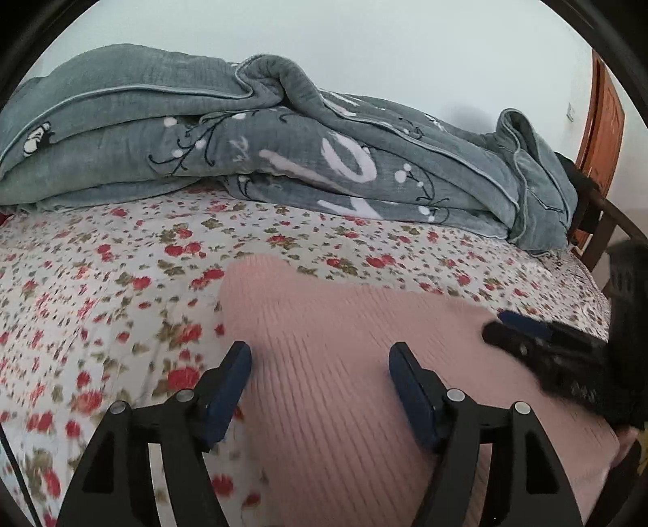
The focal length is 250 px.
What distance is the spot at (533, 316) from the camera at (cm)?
Approximately 25.6cm

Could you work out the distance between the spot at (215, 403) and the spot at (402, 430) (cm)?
Approximately 7.2cm

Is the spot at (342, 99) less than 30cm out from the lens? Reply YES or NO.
NO

